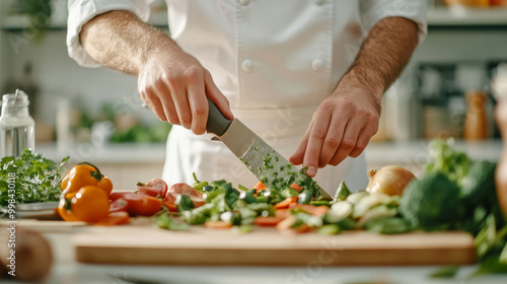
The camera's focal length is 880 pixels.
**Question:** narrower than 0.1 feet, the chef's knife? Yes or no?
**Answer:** no

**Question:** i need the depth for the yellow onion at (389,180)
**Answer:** 4.1 feet

